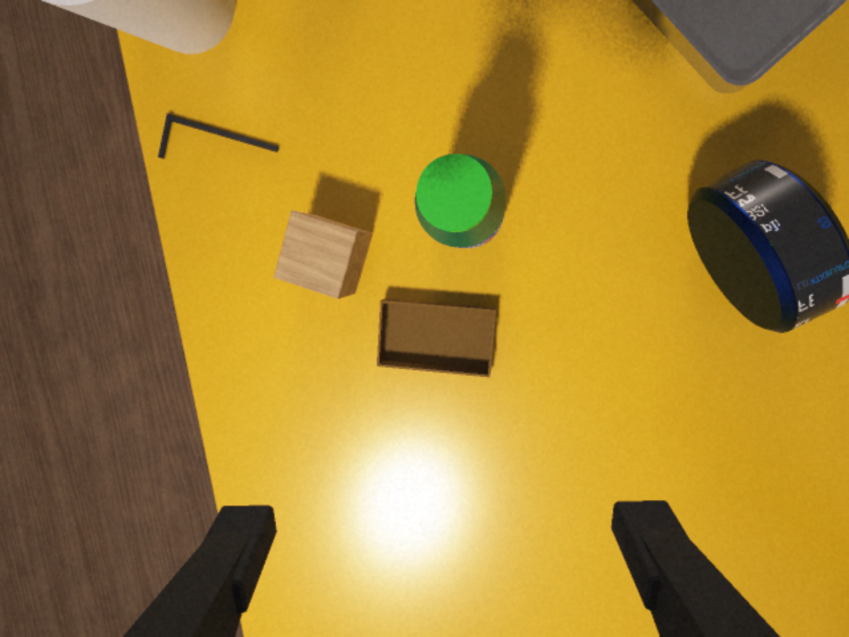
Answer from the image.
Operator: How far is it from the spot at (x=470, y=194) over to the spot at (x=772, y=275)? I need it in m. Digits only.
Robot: 0.15
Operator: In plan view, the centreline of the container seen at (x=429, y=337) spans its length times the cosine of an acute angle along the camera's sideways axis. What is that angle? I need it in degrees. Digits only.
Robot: 4
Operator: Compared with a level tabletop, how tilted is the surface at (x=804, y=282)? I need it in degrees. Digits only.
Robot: 18
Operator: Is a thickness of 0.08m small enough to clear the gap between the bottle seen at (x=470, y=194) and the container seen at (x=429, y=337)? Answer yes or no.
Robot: no
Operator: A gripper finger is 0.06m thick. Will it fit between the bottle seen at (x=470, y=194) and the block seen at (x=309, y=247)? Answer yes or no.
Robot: no
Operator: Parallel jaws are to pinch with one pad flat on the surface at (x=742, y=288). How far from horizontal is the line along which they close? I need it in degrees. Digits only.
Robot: 0
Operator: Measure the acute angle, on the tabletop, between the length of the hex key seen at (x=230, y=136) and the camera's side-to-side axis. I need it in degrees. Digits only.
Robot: 17
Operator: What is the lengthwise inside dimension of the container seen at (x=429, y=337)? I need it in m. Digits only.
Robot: 0.07
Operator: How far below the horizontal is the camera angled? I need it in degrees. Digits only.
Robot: 80
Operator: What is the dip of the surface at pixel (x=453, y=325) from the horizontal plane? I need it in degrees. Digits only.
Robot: 0
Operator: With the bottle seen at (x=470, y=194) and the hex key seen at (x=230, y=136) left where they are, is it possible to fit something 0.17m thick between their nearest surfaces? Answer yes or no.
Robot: no
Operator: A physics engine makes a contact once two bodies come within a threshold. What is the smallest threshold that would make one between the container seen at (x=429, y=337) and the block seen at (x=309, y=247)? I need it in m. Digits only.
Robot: 0.02
